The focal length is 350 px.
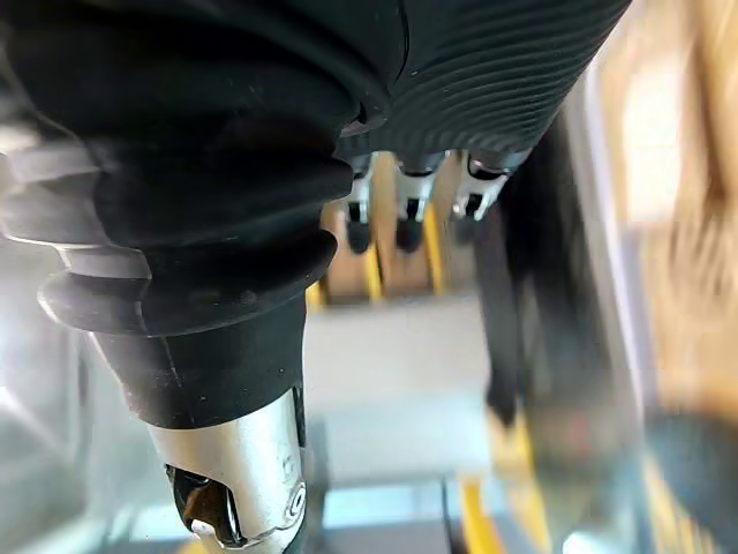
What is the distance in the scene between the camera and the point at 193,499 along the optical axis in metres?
0.075

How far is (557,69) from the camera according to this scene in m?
0.064

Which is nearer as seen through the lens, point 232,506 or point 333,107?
point 333,107

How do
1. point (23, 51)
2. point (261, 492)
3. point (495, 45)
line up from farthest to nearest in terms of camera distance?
point (261, 492) → point (495, 45) → point (23, 51)

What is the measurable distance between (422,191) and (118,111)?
12.1cm

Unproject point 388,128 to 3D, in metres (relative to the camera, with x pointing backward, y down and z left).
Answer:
(-0.075, -0.035, -0.006)

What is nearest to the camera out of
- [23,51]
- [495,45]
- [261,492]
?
[23,51]

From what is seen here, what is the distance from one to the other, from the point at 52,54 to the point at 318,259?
4.3 centimetres

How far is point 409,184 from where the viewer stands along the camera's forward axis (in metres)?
0.140

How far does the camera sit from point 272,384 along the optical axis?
0.071 m

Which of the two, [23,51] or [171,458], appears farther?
[171,458]

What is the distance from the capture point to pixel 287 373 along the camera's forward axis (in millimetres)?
74

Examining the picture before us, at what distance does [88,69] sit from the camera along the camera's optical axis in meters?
0.037

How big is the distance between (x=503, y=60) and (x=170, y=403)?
8.4 centimetres

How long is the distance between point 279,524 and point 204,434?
0.111ft

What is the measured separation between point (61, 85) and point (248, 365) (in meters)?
0.047

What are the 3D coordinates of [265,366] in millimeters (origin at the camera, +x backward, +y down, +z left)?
(-67, 15, 18)

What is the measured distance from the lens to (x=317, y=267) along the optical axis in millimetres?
65

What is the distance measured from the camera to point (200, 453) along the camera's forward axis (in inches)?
2.75

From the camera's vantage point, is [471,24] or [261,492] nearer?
[471,24]

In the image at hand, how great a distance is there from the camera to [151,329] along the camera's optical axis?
5.1 cm

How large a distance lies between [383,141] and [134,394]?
0.241 feet

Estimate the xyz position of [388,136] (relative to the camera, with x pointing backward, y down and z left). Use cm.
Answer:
(-7.9, -3.5, -0.6)
